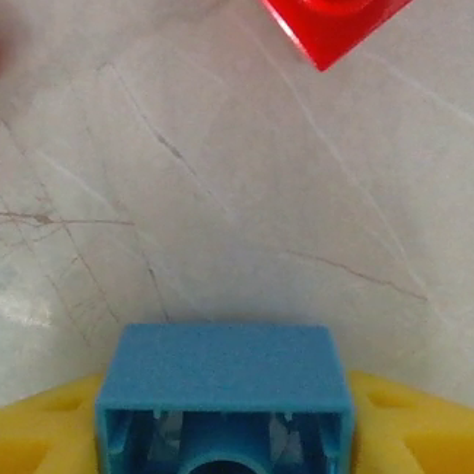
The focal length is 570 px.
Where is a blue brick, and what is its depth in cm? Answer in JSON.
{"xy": [225, 420], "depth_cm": 7.9}
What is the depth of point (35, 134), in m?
0.087
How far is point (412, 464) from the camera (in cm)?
6.2
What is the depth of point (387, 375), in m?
0.095
